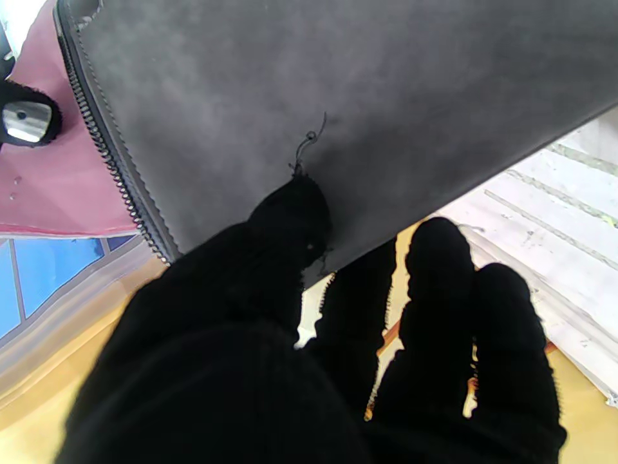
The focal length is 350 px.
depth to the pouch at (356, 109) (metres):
0.137
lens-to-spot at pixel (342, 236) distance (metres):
0.130
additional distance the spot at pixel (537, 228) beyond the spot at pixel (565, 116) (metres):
0.186
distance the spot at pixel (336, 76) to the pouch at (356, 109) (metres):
0.017
